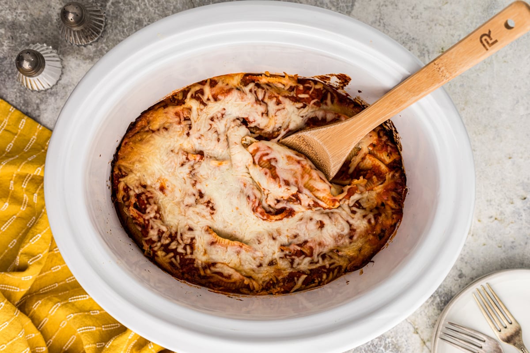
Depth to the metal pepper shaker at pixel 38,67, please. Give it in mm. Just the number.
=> 508
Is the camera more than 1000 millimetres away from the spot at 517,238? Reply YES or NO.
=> NO.
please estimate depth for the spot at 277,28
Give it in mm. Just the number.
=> 436
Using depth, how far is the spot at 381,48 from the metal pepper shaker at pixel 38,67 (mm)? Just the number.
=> 300
